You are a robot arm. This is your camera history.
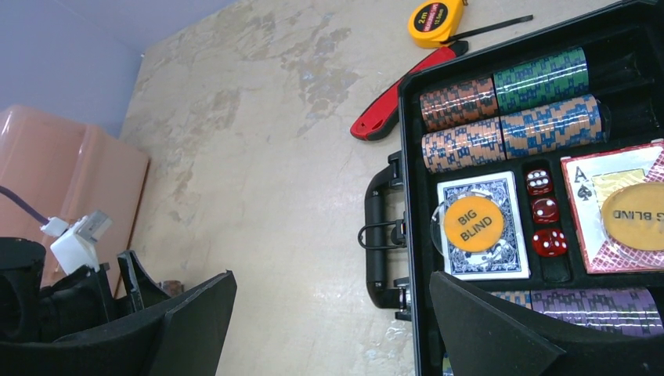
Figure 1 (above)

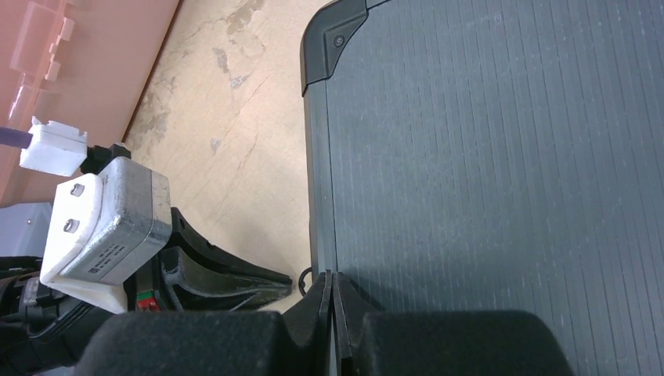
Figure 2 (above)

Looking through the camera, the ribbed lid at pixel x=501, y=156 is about 12 cm away.
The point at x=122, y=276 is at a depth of 15 cm.
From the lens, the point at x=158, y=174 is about 16 cm away.
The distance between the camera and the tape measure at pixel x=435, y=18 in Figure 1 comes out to 39 cm.
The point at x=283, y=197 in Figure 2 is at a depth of 31 cm.
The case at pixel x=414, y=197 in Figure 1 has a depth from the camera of 31 cm.
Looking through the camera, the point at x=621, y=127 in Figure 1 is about 27 cm away.
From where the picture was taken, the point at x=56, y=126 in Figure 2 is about 14 cm away.
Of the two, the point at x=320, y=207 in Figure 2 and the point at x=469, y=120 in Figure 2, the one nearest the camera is the point at x=469, y=120 in Figure 2.
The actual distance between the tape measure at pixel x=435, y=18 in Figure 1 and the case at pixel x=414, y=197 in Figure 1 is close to 22 cm.
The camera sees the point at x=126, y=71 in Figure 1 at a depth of 83 cm.
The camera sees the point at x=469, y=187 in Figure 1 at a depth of 31 cm.
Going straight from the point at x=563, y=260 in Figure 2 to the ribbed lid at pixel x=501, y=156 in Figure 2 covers 4 cm.
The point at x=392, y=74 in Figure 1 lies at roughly 42 cm from the camera.
